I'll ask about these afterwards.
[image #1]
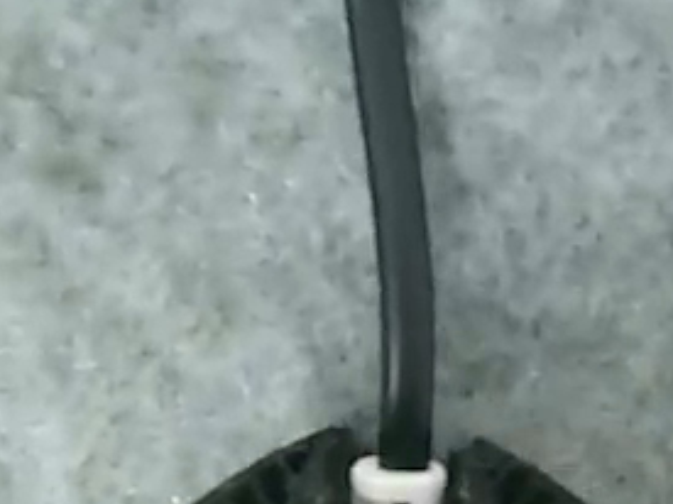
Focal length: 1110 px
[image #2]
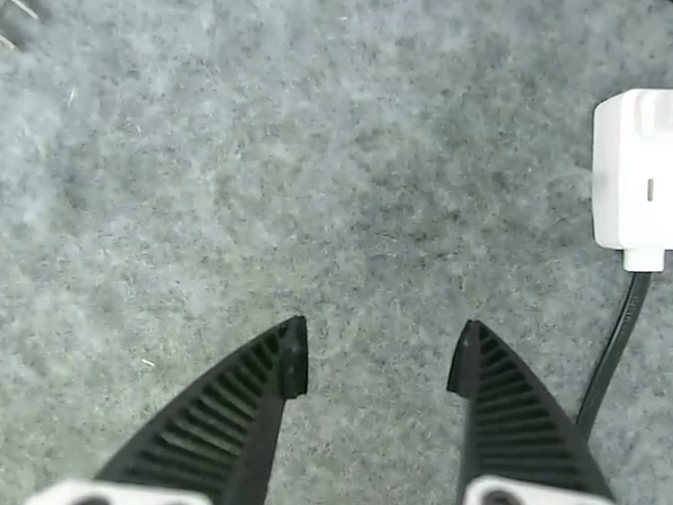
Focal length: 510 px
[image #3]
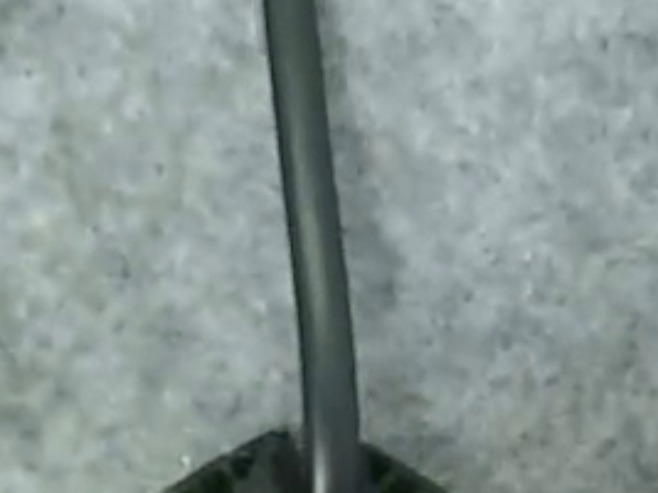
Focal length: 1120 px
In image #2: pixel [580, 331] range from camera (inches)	6.9
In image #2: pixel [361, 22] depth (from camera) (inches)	6.8
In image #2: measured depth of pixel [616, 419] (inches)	6.9
